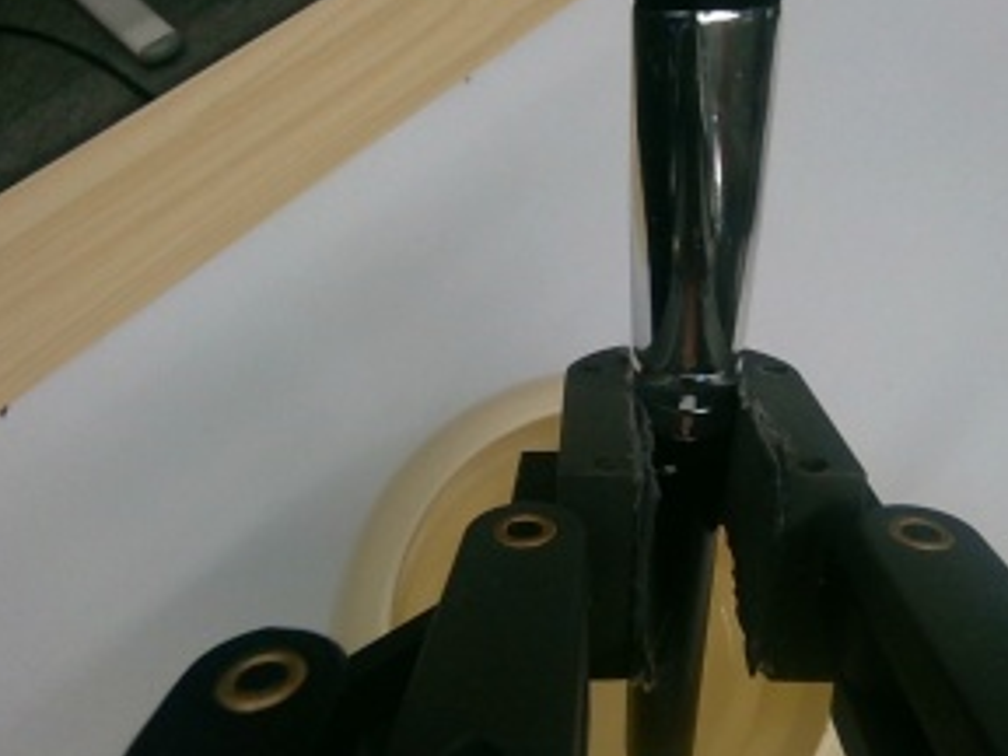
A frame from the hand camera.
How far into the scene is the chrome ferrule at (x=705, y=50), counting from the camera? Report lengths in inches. ~3.0in
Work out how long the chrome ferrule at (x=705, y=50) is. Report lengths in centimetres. ~4.8cm
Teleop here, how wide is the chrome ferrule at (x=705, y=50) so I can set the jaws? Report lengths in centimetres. ~1.3cm
